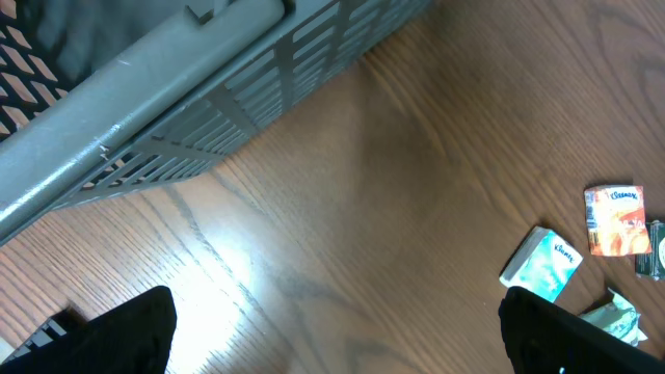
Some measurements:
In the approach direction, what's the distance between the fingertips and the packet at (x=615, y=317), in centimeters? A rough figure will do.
19 centimeters forward.
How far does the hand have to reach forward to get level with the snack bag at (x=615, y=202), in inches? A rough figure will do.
9 inches ahead.
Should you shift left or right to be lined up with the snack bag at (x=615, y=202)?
I'd say right.
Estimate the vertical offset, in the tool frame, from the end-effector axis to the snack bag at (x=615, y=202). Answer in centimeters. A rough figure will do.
The gripper should go 10 centimeters down.
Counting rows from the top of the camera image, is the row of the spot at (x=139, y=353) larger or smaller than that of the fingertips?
The row number is larger for the spot at (x=139, y=353).
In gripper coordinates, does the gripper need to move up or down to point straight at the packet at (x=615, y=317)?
It's down.
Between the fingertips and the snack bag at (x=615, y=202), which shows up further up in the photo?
The snack bag at (x=615, y=202) is further up in the photo.
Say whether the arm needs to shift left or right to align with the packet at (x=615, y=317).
Right, that's it.
